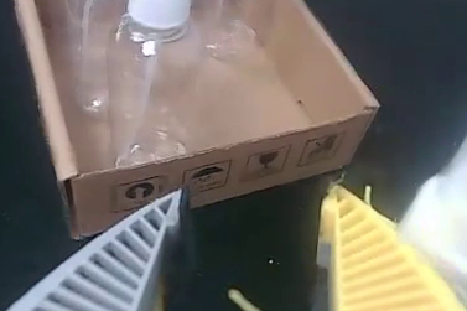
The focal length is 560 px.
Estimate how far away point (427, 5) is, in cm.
44.7
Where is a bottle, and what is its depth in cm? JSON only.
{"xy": [156, 48], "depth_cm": 23.1}
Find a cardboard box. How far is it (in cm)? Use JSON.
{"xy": [289, 114], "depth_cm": 34.3}
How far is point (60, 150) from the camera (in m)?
0.24
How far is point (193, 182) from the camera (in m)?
0.27
